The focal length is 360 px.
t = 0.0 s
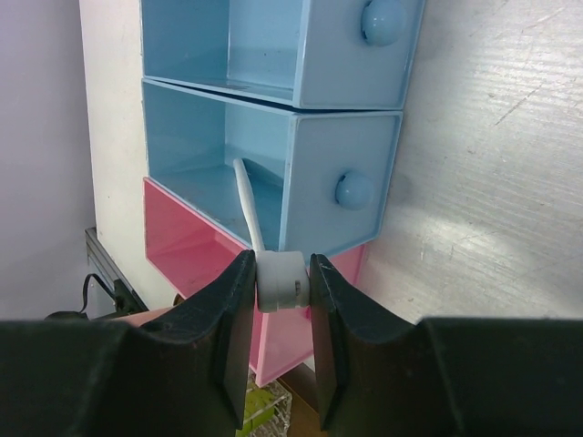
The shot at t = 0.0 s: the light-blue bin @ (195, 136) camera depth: 29.0 cm
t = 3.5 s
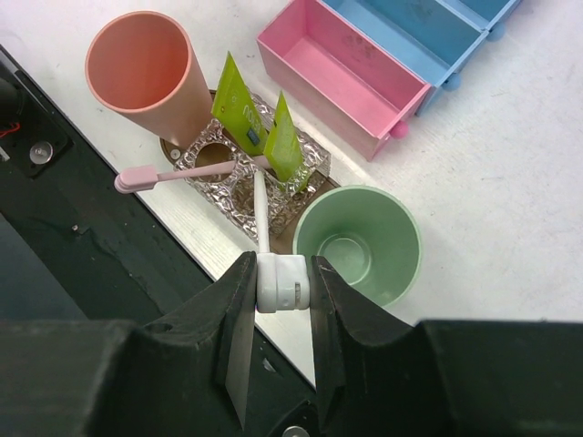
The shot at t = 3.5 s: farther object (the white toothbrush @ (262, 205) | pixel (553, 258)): pixel (553, 258)
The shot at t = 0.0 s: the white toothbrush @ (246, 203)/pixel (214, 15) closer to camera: the white toothbrush @ (246, 203)
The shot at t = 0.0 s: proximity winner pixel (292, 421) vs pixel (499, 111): pixel (499, 111)
